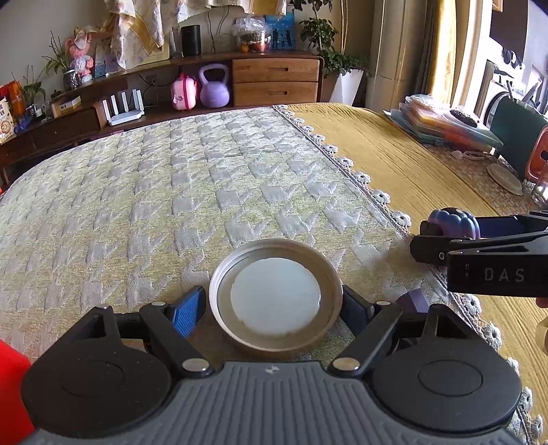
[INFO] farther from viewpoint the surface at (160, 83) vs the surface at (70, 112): The surface at (160, 83)
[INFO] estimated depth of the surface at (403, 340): 3.5 inches
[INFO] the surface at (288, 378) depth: 2.1 inches
